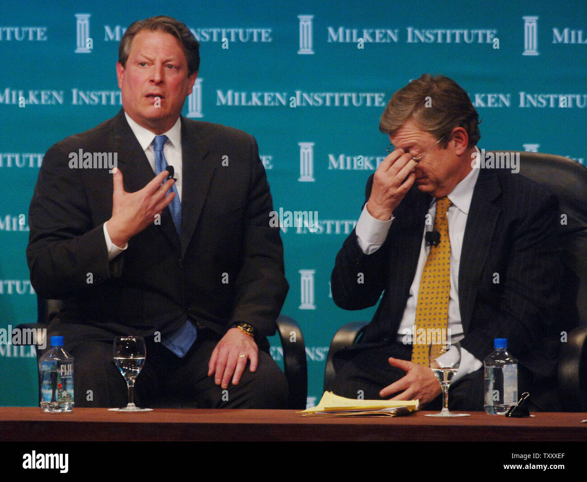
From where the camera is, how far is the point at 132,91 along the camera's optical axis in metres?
5.45

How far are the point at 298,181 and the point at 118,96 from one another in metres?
1.01

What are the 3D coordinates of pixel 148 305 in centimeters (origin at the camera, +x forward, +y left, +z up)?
(521, 50, -22)

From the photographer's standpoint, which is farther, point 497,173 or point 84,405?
point 497,173

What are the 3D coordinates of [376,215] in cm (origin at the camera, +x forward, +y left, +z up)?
(529, -29, 9)

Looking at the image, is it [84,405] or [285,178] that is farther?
[285,178]

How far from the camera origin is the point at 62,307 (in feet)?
17.2

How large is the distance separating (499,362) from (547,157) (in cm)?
153

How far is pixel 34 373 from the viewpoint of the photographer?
303 inches

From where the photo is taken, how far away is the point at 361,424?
3.47 m

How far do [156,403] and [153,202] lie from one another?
0.65 meters

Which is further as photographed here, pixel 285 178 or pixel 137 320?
pixel 285 178

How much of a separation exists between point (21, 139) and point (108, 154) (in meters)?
2.39

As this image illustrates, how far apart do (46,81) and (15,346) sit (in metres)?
1.35

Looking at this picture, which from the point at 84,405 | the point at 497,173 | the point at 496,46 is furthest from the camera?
the point at 496,46

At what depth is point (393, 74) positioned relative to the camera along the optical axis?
7.68m

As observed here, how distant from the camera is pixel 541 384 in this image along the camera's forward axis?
4.78 metres

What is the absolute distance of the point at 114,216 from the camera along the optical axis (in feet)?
16.3

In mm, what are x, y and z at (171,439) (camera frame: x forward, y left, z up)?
(3490, 279, -456)

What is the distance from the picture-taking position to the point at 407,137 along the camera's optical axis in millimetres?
5465

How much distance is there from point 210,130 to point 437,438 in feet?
8.62

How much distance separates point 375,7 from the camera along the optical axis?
764 centimetres

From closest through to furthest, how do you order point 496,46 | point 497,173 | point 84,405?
point 84,405 → point 497,173 → point 496,46
